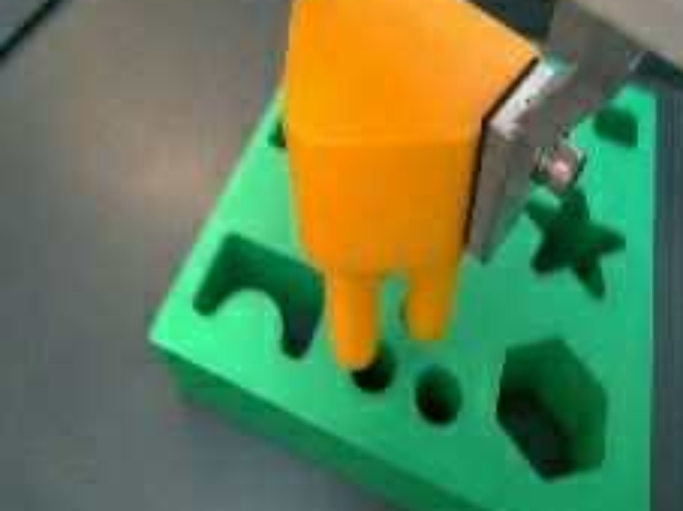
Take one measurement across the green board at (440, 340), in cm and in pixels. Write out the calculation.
Real span ≈ 24.1 cm
Edges: (151, 336), (651, 344)
Span in pixels = √((651 - 151)² + (344 - 336)²) = 500 px
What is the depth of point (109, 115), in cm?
35.3
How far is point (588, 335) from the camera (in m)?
0.229
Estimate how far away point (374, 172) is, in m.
0.111
